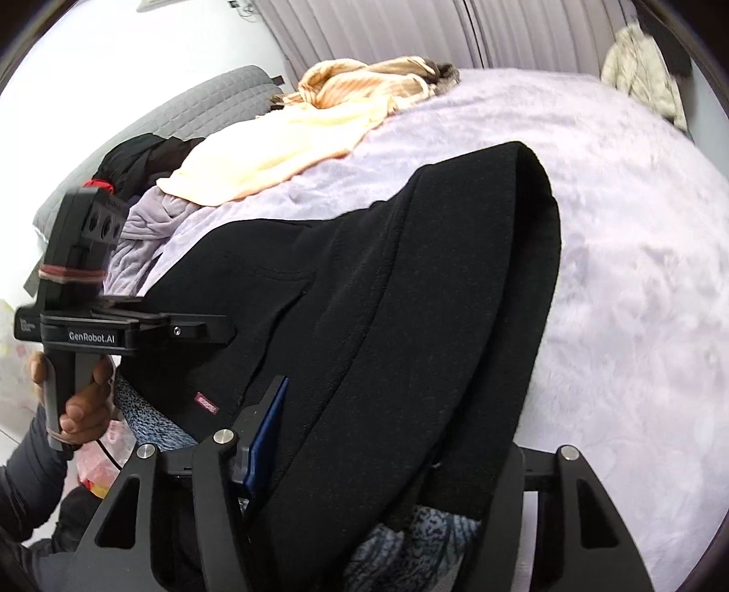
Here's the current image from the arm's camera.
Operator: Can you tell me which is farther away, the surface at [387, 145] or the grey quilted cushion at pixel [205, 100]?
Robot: grey quilted cushion at pixel [205, 100]
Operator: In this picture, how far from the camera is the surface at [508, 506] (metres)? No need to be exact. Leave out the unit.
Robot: 0.05
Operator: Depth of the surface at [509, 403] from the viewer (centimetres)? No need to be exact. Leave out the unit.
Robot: 7
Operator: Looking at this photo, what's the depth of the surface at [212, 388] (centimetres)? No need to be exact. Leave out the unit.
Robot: 15
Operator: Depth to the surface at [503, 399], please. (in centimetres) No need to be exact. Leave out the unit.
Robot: 7
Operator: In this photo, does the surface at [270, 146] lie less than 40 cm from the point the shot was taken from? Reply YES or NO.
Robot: NO
